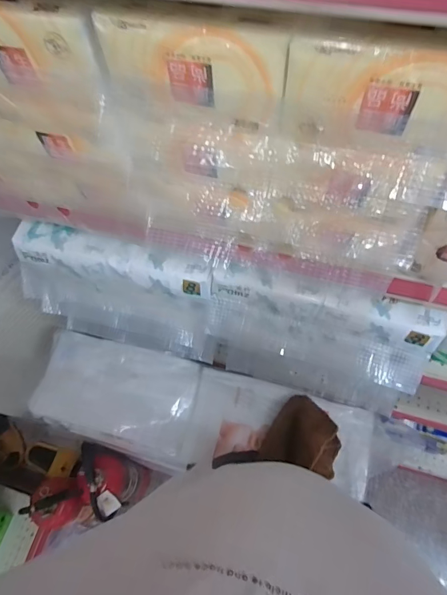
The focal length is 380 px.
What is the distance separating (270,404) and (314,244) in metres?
0.51

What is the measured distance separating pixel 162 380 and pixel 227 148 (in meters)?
0.63

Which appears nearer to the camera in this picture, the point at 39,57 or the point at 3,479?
the point at 39,57

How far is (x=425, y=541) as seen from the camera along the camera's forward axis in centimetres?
126.8

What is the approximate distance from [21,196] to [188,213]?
0.24 metres

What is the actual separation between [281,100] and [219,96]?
5.0 cm

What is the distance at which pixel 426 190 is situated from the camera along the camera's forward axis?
0.34 m

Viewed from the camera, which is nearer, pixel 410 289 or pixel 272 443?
pixel 410 289

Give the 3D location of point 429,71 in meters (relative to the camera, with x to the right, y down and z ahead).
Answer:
(0.137, -0.150, 0.256)

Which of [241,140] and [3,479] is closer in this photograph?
[241,140]

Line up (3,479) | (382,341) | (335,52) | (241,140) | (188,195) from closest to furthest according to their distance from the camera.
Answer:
(335,52) < (241,140) < (188,195) < (382,341) < (3,479)

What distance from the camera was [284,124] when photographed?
1.059 ft

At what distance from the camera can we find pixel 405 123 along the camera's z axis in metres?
0.29

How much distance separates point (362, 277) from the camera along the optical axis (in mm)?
442

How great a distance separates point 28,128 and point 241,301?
339 millimetres

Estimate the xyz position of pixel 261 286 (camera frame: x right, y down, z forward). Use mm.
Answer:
(53, -15, 532)

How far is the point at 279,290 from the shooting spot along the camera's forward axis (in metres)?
0.53

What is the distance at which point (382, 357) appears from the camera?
1.783ft

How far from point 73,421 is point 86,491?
0.24 meters

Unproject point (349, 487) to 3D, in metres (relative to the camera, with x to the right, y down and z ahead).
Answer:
(0.251, 0.379, 0.765)

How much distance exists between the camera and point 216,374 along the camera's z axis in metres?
0.87

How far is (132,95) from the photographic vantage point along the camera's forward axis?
1.108ft

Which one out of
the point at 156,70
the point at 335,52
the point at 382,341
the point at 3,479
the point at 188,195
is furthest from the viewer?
the point at 3,479
